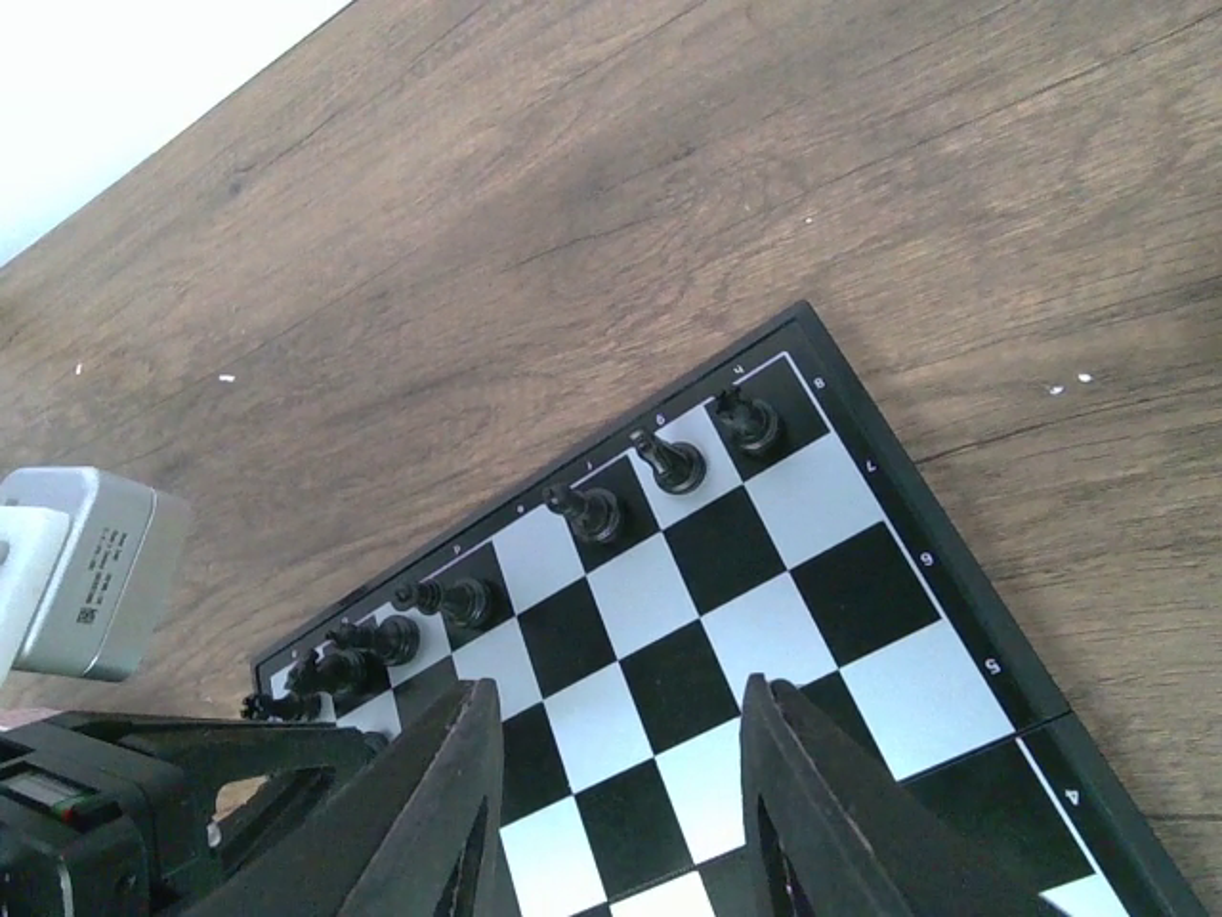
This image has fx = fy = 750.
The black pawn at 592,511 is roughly 17 mm across.
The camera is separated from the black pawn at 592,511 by 248 mm.
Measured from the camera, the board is 221 mm away.
